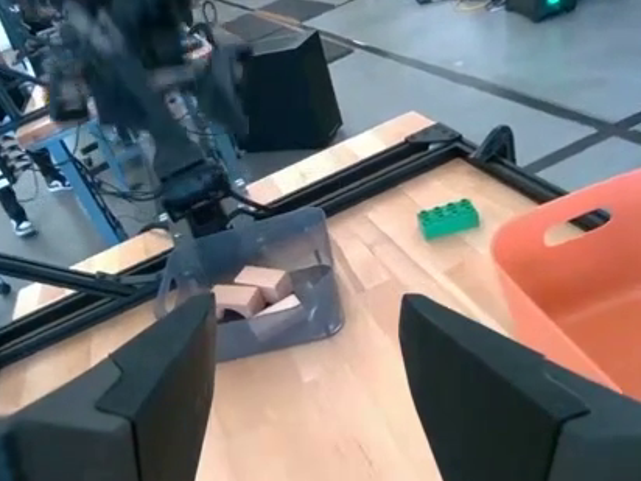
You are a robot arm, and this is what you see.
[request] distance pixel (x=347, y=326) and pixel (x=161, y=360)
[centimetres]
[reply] 46.6 cm.
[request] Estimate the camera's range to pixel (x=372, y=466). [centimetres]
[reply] 40.6 cm.
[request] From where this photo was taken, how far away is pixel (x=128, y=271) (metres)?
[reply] 0.699 m.
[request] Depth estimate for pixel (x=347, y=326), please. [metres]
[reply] 0.531 m.
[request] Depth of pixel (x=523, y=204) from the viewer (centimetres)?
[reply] 61.3 cm.
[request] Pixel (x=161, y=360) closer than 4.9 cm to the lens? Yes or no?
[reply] No.
